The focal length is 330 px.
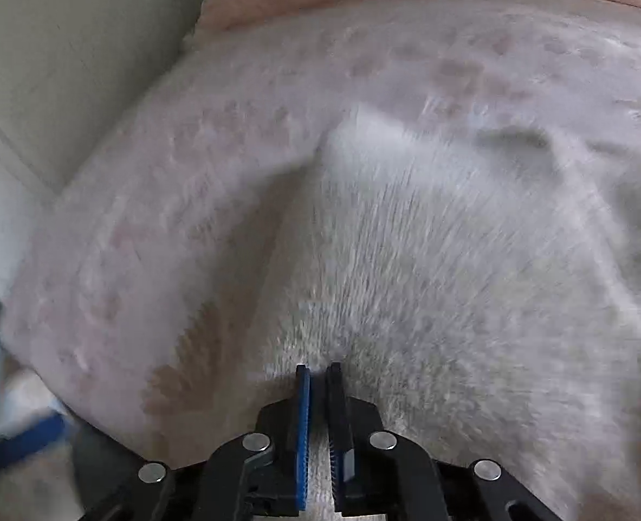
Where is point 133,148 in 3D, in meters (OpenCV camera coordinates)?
(-0.333, -0.210, 0.512)

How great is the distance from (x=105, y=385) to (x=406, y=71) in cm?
47.1

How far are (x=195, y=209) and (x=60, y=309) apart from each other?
0.749 feet

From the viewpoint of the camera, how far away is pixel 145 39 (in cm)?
125.3

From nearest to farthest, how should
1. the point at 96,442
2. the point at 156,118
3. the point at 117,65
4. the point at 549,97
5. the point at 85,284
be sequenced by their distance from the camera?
the point at 96,442
the point at 549,97
the point at 85,284
the point at 156,118
the point at 117,65

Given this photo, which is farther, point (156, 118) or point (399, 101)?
point (156, 118)

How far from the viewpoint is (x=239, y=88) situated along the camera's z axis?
49.1 centimetres

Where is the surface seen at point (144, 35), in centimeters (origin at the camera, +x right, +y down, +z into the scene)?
(-87.4, -117.0, 123.9)

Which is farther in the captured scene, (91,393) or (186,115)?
(186,115)

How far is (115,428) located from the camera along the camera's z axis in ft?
0.71

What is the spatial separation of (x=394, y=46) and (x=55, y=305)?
59.6 cm

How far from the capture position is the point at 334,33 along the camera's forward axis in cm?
53.3

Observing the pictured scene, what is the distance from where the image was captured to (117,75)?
1159mm

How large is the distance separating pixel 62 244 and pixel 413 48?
611 millimetres

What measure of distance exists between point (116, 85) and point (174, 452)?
5.237ft

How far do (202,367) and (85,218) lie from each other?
38.8cm

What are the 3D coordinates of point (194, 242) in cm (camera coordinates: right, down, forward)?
(-11.5, -1.9, 29.3)

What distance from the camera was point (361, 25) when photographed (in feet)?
1.72

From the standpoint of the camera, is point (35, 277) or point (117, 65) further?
point (117, 65)

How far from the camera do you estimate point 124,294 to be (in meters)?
0.29

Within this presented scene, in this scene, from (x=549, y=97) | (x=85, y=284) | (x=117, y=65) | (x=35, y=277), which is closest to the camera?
(x=549, y=97)

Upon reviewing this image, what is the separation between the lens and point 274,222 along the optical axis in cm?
27.1

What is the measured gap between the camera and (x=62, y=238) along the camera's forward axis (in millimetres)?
433
